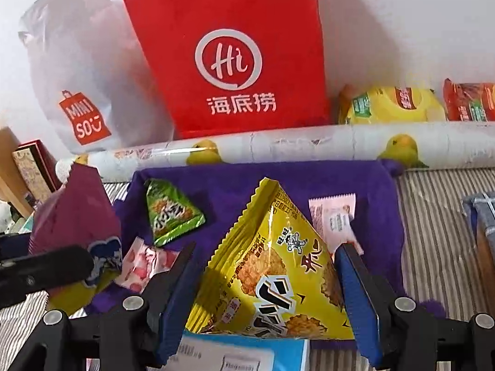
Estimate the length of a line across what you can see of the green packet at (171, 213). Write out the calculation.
Physical span: about 7.6 cm
Endpoints: (153, 179), (182, 235)
Span in the image = sqrt((182 - 153)^2 + (235 - 179)^2) = 63 px
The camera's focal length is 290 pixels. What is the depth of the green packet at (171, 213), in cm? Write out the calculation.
Depth = focal length * physical span / span in the image = 290 * 7.6 / 63 = 35.0 cm
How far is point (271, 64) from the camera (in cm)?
31.9
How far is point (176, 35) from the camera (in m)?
0.304
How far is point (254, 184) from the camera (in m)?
0.361
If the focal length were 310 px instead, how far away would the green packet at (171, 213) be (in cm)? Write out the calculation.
Depth = focal length * physical span / span in the image = 310 * 7.6 / 63 = 37.4 cm
